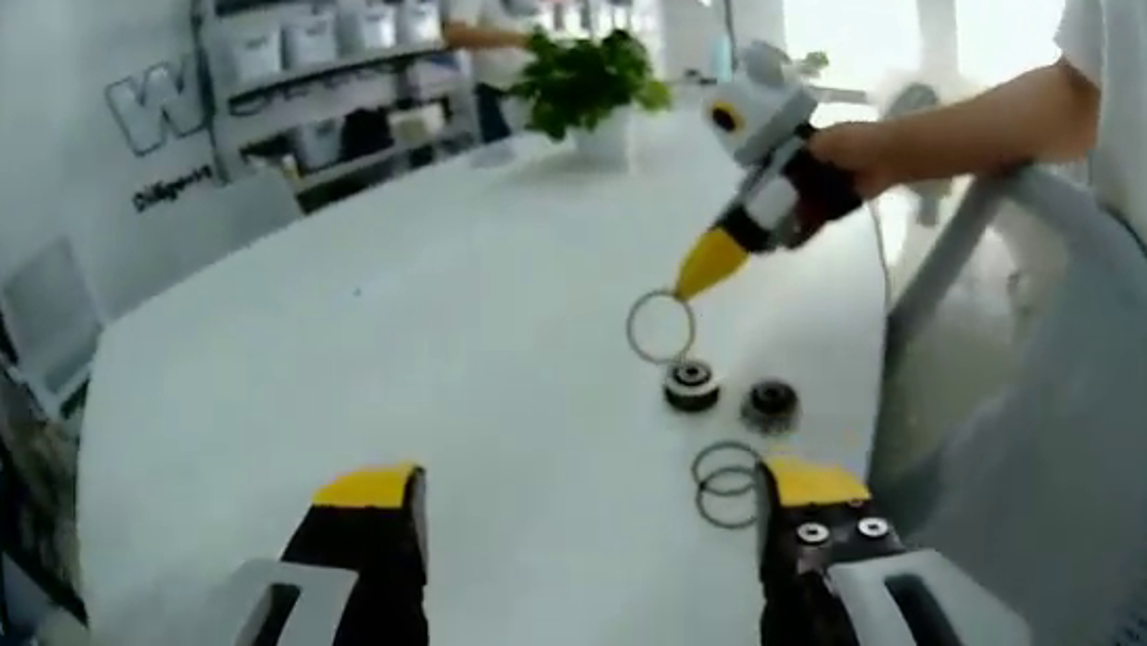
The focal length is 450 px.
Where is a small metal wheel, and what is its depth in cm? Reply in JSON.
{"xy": [688, 380], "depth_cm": 30.4}
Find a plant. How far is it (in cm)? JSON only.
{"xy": [581, 80], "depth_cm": 87.5}
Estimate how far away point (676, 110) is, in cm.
166.1
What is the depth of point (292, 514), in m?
0.23
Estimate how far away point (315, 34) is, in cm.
165.9
